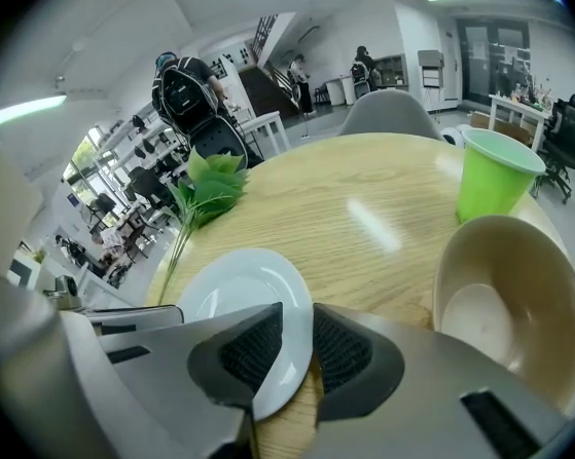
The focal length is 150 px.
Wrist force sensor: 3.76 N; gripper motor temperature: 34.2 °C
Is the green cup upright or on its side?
The green cup is standing upright.
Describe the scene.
A gripper with dark ridged pads reaches over a round wooden table holding a white plate, a green leafy stem and a couple of cups. Behind it is a bright indoor workspace with desks, chairs and a few people.
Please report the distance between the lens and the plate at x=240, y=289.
~133 millimetres.
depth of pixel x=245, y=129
~1294 millimetres.
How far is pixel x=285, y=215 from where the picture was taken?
~201 millimetres.
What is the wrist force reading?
3.76 N
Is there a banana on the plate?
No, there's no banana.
